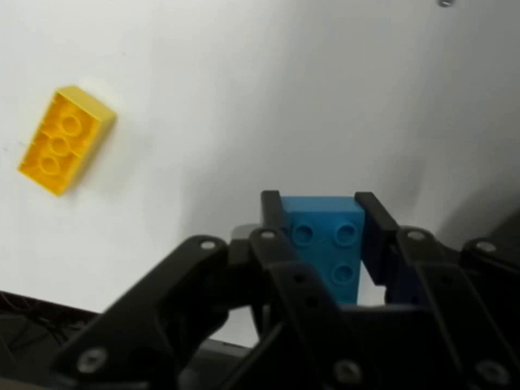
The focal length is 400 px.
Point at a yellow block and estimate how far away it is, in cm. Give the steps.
Position in the image: (60, 143)
Endpoints: (38, 183), (92, 95)
Apparent size = √((92 - 38)² + (183 - 95)²) = 103 px
True size ≈ 6.6 cm
Distance from the camera = focal length · true size / apparent size = 400 · 6.6 / 103 = 25.6 cm
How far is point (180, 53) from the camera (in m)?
0.230
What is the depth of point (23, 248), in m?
0.308
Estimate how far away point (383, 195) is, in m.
0.248
